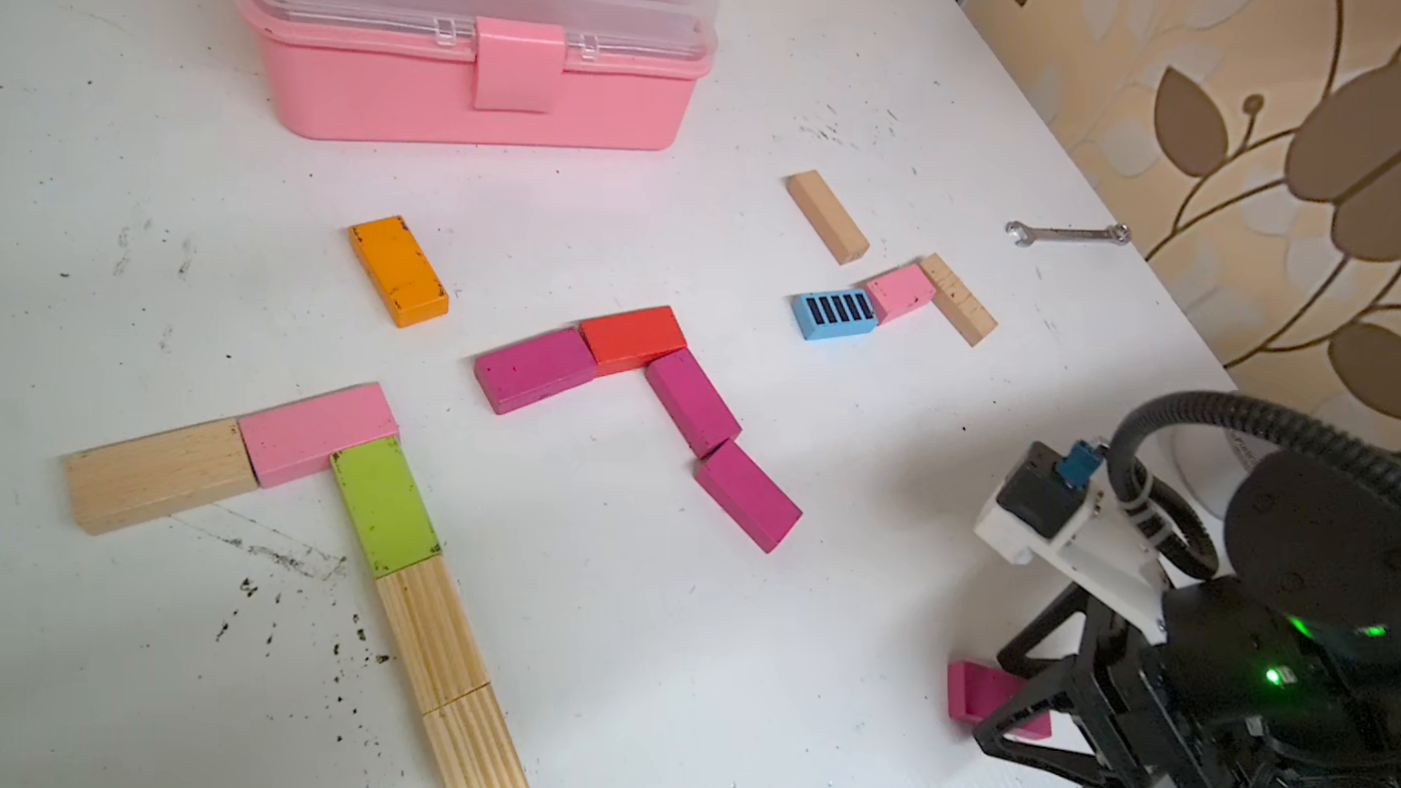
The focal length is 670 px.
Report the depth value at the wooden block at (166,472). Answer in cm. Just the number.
27.9
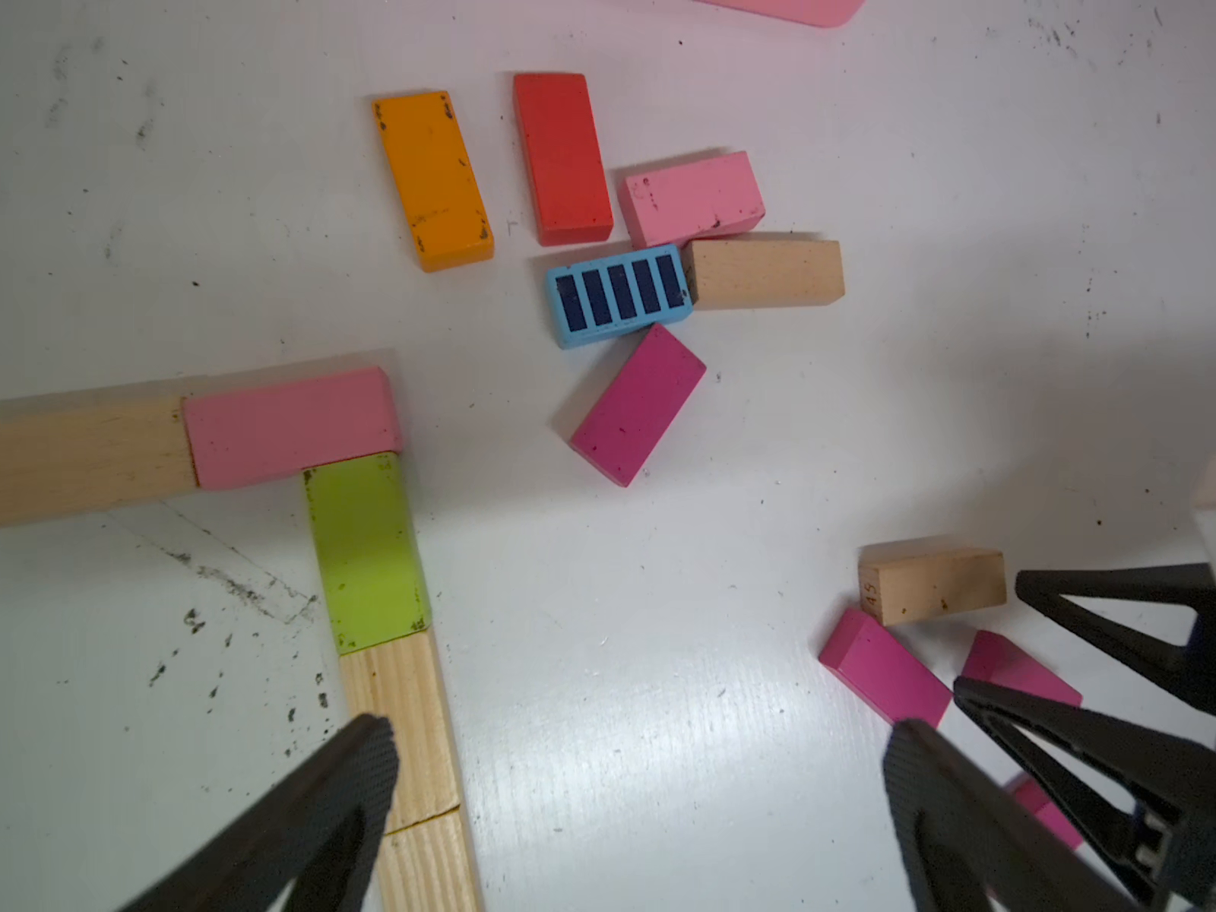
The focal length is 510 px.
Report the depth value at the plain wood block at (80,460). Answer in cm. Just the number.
15.6
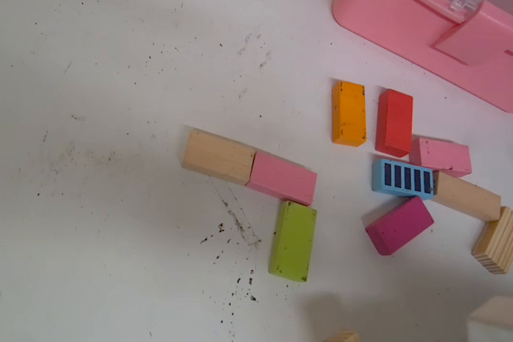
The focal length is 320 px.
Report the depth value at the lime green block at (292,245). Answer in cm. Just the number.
26.8
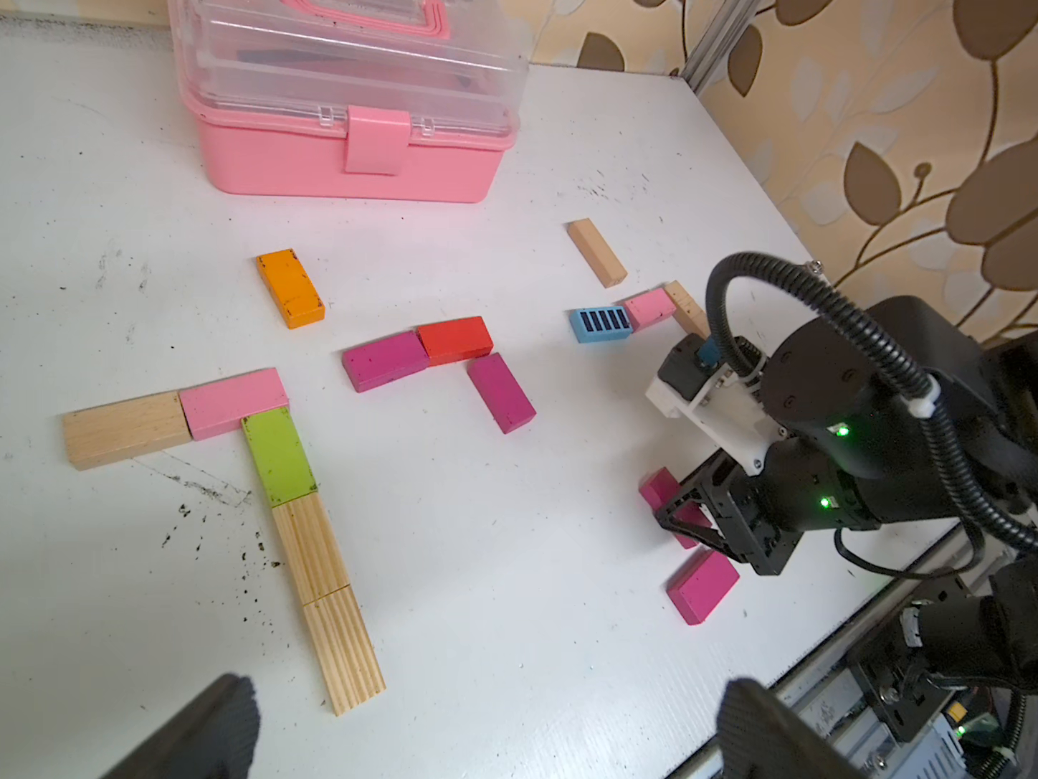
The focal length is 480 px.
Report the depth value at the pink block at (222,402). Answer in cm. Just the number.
30.8
